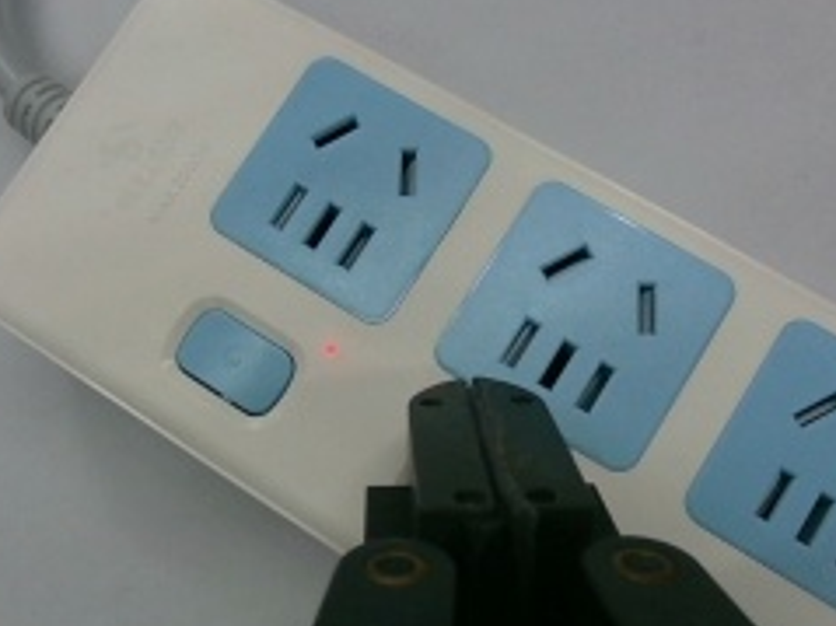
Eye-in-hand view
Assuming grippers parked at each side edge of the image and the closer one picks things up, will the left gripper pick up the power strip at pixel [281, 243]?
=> yes
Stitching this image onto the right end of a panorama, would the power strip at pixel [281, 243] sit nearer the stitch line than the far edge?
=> yes
